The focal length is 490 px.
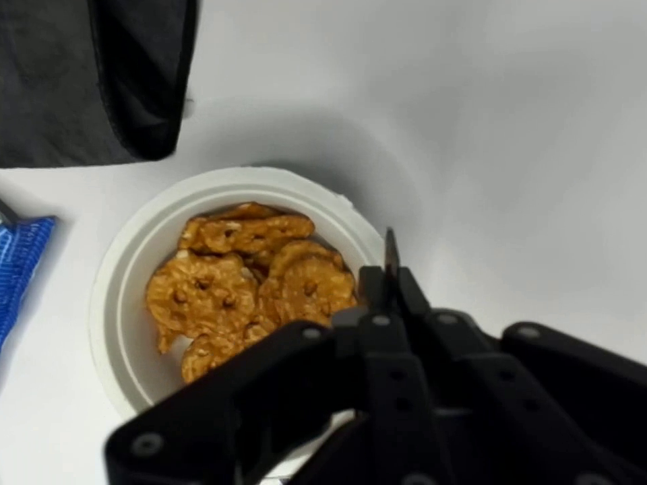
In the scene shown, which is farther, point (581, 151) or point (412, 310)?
point (581, 151)

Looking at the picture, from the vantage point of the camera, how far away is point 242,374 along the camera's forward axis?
104 mm

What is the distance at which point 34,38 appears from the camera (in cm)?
24.7

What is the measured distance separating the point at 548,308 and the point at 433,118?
129 mm

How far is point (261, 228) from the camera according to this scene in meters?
0.25

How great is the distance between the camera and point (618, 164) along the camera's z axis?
0.29 metres

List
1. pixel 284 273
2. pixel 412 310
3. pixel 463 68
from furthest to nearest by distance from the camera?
pixel 463 68 > pixel 284 273 > pixel 412 310

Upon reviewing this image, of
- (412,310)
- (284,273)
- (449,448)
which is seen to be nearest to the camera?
(449,448)

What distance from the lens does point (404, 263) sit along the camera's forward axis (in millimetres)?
294

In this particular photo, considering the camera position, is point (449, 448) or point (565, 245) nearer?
point (449, 448)

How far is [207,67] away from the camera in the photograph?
10.97 inches

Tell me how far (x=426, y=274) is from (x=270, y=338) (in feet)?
0.63

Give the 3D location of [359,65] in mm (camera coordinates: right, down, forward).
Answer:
(20, -99, 279)

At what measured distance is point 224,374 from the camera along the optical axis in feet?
0.34

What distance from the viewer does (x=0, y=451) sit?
0.999 ft

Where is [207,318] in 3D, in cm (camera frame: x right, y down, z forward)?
(-6.2, 4.1, 26.1)

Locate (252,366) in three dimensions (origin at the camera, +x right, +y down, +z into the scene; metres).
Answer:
(-0.016, 0.027, 0.107)

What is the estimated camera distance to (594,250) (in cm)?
29.4

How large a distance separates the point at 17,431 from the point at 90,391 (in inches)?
2.22

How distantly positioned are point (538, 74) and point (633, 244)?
0.11 metres

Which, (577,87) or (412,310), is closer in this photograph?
(412,310)

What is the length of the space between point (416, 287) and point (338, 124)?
15.4 centimetres

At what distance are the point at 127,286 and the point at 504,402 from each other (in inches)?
7.87
